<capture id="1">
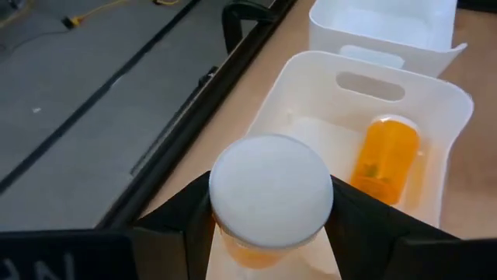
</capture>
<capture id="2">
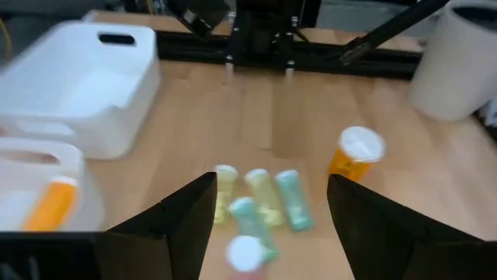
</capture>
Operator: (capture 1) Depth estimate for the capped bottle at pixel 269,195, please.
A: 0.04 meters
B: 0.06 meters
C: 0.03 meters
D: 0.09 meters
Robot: D
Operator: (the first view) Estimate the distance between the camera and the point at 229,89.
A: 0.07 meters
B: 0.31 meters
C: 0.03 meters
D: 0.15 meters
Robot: B
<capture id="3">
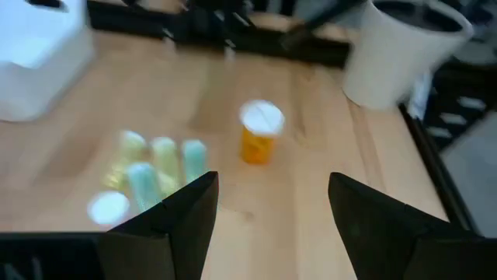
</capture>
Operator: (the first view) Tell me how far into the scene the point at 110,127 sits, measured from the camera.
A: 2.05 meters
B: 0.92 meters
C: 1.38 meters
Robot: C
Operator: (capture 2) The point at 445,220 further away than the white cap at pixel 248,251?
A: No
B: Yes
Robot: B
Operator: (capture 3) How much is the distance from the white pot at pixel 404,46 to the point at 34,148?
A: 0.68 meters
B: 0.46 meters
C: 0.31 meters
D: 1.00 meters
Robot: B
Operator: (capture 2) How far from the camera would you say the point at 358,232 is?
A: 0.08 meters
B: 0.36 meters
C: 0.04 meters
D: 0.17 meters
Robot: A
